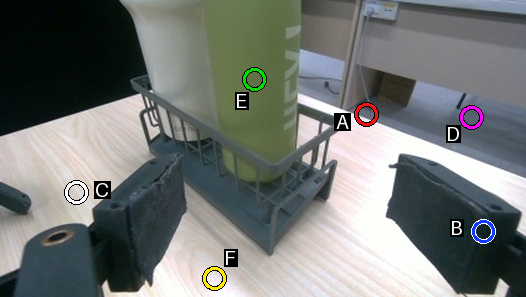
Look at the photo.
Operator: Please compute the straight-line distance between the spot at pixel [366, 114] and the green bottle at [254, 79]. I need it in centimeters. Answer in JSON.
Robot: {"value_cm": 174.4}
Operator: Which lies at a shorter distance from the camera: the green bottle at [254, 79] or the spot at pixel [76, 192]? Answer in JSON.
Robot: {"value": "green bottle at [254, 79]"}
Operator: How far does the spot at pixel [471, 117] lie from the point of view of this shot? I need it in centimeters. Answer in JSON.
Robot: {"value_cm": 175.7}
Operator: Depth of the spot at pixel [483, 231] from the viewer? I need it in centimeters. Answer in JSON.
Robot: {"value_cm": 6.4}
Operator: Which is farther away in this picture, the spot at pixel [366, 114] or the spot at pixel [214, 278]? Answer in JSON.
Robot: {"value": "spot at pixel [366, 114]"}
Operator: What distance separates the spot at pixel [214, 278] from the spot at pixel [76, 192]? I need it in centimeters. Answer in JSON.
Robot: {"value_cm": 20.2}
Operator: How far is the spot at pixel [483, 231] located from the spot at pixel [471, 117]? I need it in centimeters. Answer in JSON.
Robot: {"value_cm": 216.5}
